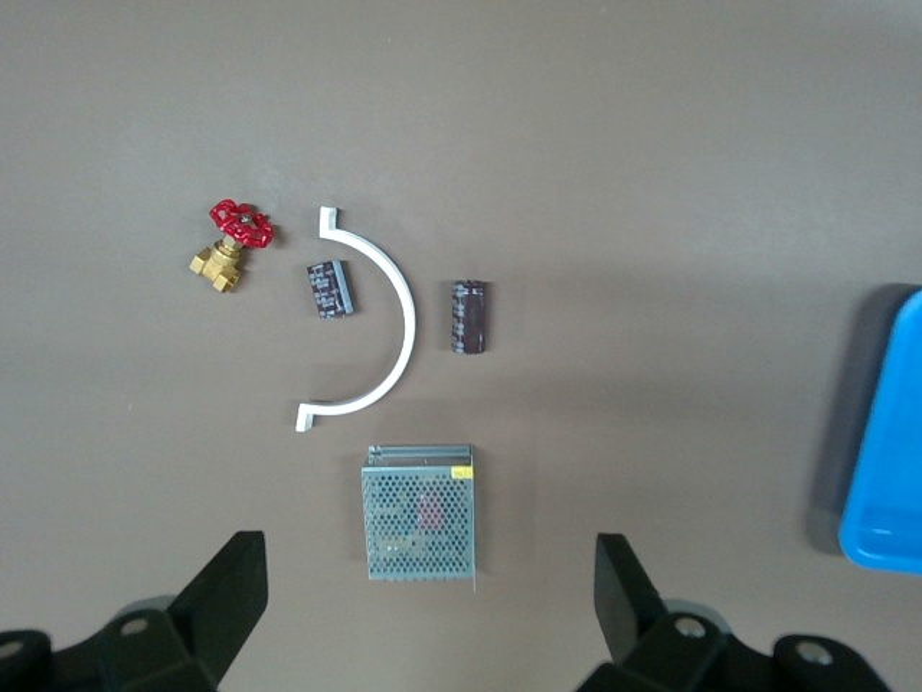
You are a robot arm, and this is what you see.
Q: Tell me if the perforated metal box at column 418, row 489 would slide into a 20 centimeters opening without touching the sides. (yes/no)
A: yes
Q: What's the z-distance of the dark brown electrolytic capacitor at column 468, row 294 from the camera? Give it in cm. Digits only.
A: 47.0
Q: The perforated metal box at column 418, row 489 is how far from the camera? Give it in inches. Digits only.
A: 19.5
